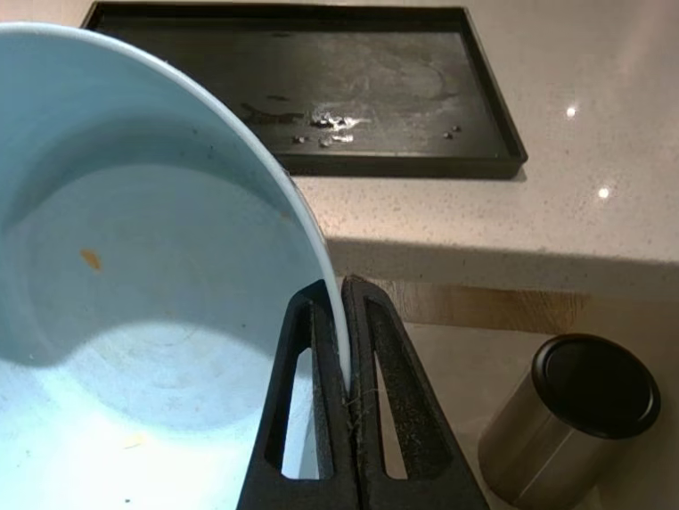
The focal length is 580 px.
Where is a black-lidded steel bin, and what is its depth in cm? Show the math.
Pixel: (567, 425)
Opposite edges: (520, 382), (606, 464)
Size in the image = √((606 − 520)² + (464 − 382)²) = 119 px
Physical size ≈ 19.1 cm
Distance from the camera = focal length × physical size ÷ size in the image = 580 × 19.1 ÷ 119 = 93.1 cm
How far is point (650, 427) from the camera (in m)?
0.98
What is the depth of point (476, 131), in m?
0.46
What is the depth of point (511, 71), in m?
0.53
